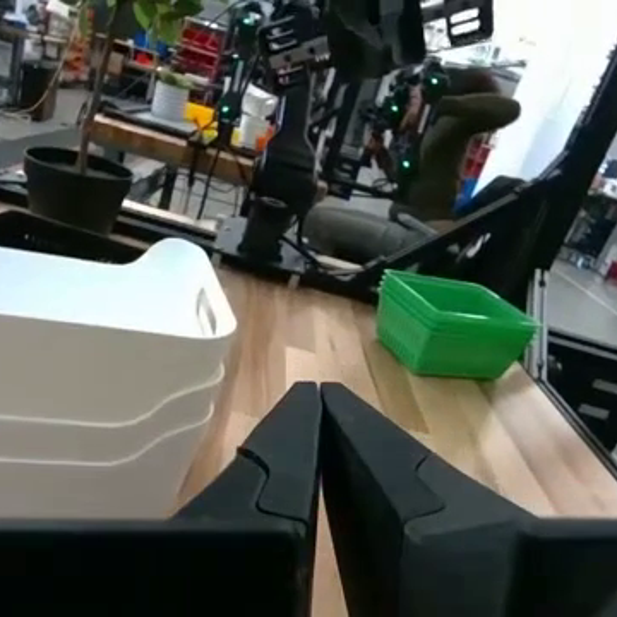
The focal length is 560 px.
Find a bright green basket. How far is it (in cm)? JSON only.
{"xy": [453, 323], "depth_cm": 56.6}
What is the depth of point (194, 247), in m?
0.350
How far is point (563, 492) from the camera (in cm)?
45.5
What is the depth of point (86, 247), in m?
0.567
